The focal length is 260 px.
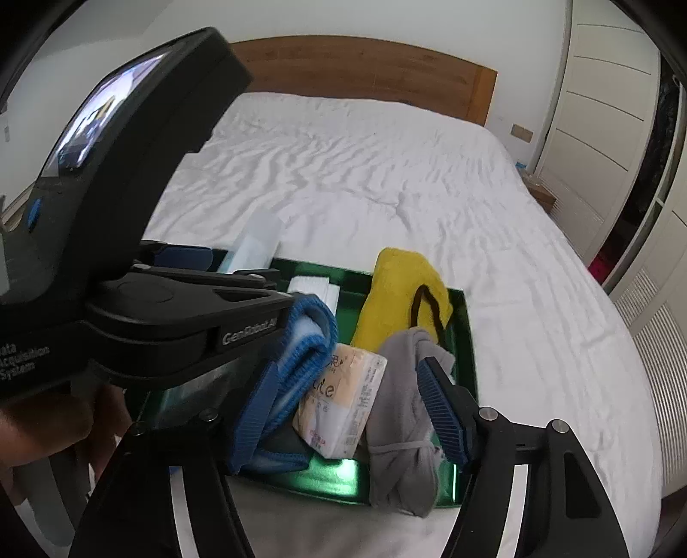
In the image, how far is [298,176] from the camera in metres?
0.456

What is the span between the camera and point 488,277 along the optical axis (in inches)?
12.08

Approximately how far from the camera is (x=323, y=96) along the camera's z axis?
42.03 inches

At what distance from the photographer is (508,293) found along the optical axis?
28.9 cm

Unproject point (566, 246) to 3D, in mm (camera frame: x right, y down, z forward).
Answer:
(456, -90, 406)

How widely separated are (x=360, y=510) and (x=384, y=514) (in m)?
0.017

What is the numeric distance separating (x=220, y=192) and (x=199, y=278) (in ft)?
1.249

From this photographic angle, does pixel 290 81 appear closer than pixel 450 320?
No

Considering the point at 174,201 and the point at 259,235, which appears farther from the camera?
the point at 174,201

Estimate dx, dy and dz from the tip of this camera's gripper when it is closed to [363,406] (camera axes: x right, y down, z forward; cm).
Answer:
(0.8, 3.0, 1.1)

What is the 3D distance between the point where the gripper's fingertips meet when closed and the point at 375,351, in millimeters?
62

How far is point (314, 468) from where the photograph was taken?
14.6 cm

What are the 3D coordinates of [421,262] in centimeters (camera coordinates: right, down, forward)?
(7.0, -2.5, 24.2)

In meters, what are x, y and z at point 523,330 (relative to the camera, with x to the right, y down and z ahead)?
(0.198, 0.047, 0.249)

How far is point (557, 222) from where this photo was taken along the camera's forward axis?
3.553 feet

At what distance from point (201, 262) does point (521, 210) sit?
2.023ft

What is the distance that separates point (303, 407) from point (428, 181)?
51.4 cm

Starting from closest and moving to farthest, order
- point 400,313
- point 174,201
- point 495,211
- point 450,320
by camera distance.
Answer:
point 400,313, point 450,320, point 174,201, point 495,211

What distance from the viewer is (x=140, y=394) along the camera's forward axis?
0.515ft

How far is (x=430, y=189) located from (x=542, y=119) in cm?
143.1

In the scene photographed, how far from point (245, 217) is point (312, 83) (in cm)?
114.5

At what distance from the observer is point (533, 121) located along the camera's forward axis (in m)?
1.054

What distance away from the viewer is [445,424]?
8.3 cm

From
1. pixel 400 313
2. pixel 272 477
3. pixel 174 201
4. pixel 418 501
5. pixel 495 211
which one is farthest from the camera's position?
pixel 495 211

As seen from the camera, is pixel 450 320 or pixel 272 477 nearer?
pixel 272 477

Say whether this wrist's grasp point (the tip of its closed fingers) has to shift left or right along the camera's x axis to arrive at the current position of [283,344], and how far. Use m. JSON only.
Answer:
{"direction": "left", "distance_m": 0.034}

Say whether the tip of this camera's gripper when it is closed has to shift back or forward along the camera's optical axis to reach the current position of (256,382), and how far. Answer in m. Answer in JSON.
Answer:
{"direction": "back", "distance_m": 0.039}
